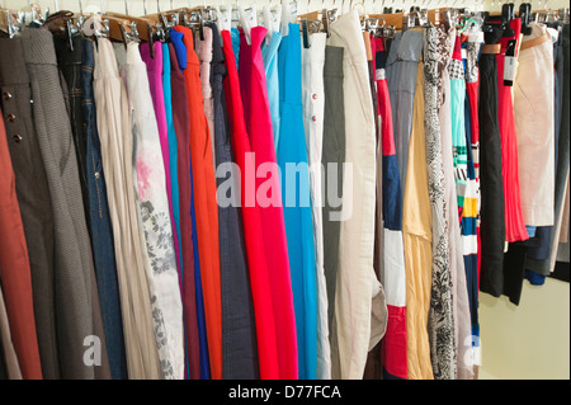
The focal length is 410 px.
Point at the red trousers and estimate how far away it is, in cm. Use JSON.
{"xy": [204, 203], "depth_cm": 89.1}
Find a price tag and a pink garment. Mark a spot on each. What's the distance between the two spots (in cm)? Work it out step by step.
Price tag: pixel (509, 64), depth ~ 109.3 cm
Pink garment: pixel (270, 212), depth ~ 91.2 cm
Difference in the image plane ~ 74.1 cm
Depth difference = 109.3 - 91.2 = 18.1 cm
Total distance = sqrt(difference in the image plane**2 + depth difference**2) = sqrt(74.1**2 + 18.1**2) = 76.3 cm
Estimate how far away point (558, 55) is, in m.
1.122
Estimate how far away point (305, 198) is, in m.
0.950
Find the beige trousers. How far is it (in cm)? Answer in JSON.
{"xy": [355, 215], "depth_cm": 97.6}
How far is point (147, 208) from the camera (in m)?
0.857
